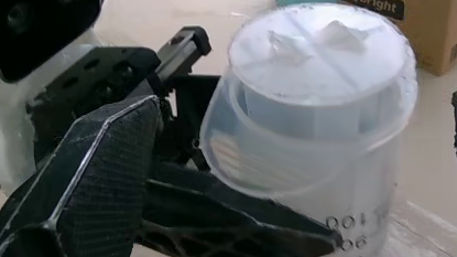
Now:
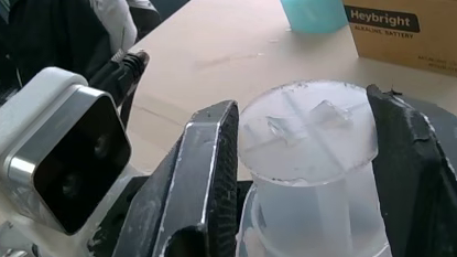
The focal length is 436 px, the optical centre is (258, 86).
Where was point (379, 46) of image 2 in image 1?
hidden
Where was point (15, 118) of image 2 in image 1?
moved
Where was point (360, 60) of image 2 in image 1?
hidden
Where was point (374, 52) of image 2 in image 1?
hidden
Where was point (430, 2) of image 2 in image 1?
out of view
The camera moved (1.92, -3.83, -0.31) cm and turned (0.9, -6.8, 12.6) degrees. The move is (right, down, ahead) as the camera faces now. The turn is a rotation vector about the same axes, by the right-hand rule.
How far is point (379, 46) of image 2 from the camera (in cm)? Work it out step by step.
Match in image 1: hidden, so can't triangulate
Estimated depth: about 42.8 cm
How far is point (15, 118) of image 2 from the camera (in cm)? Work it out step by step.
Match in image 1: it moved, so can't triangulate
Estimated depth: about 14.3 cm
